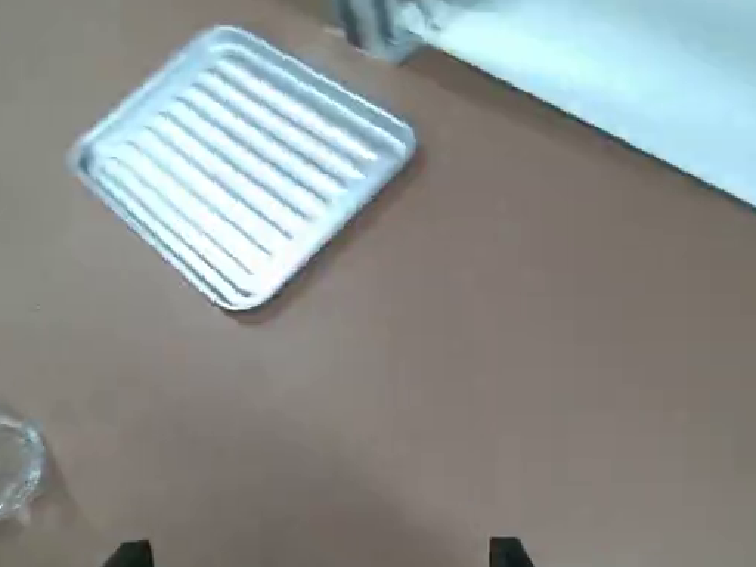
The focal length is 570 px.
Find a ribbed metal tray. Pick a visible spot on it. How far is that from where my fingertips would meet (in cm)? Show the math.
Where the fingertips would meet: pixel (326, 542), depth ≈ 15.6 cm
Ribbed metal tray: pixel (239, 158), depth ≈ 47.1 cm
Forward = object depth - fingertip depth = 47.1 - 15.6 = 31.5 cm
Right of the fingertips ≈ -8.9 cm
Down from the fingertips ≈ -20.6 cm
Straight-line distance = sqrt(forward^2 + right^2 + down^2) = sqrt(31.5^2 + (-8.9)^2 + (-20.6)^2) = 38.7 cm
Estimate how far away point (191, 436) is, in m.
0.39
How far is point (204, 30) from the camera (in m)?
0.55
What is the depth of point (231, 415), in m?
0.39
